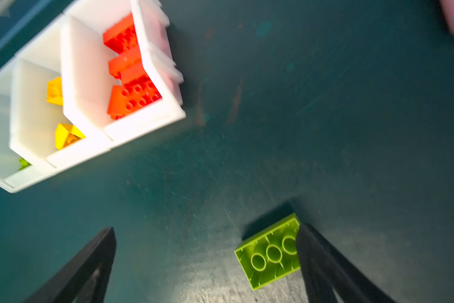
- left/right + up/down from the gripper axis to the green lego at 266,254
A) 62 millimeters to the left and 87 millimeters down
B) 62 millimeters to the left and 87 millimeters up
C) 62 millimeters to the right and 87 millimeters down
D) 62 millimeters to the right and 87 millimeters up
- C) 62 millimeters to the right and 87 millimeters down
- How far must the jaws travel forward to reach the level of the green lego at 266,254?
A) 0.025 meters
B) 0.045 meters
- B) 0.045 meters
